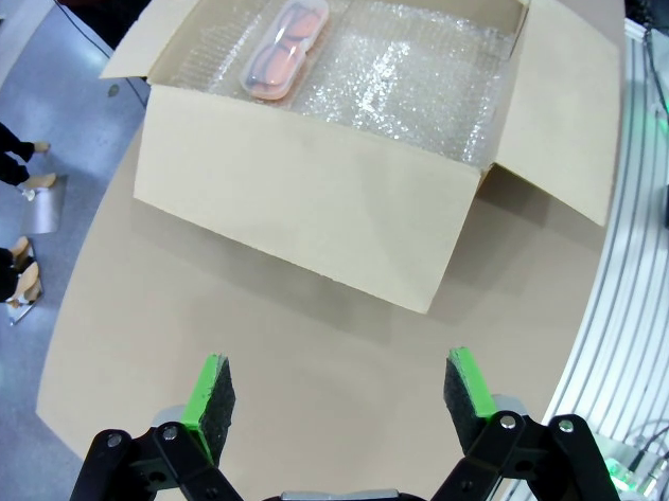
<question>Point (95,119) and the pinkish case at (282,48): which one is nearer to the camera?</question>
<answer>the pinkish case at (282,48)</answer>
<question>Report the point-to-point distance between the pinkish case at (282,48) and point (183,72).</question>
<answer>0.123 meters</answer>
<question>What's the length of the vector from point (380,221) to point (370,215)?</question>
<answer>0.010 meters</answer>
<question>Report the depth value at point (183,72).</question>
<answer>0.393 meters</answer>
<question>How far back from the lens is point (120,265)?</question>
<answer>0.432 meters</answer>
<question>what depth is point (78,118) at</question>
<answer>1.730 meters</answer>
